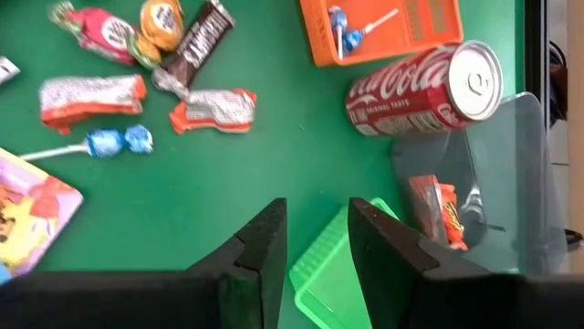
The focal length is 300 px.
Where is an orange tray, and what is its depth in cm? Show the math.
Pixel: (424, 26)
Edges: (307, 33), (462, 33)
Size in pixels = 462 - 307 = 155 px
Physical size ≈ 15.3 cm
Distance = focal length · physical size / size in pixels = 300 · 15.3 / 155 = 29.6 cm
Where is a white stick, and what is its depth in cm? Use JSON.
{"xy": [371, 26], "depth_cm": 30.9}
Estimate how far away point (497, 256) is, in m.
0.35
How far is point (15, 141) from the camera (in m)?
0.20
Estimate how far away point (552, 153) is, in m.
0.45
